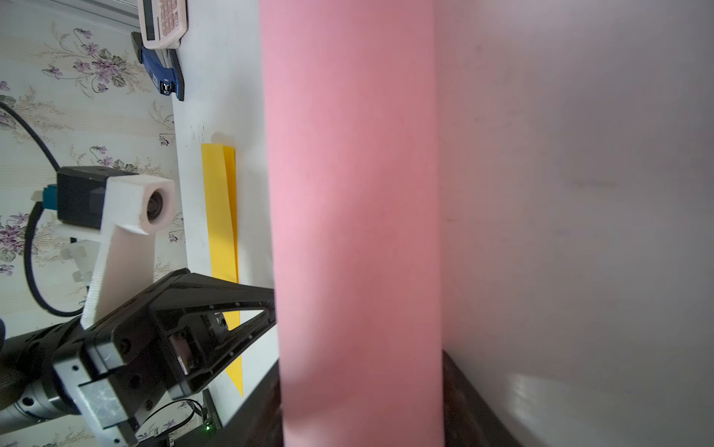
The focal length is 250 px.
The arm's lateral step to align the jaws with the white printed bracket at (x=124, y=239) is 5.6 in left.
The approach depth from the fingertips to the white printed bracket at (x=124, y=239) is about 2.6 in.
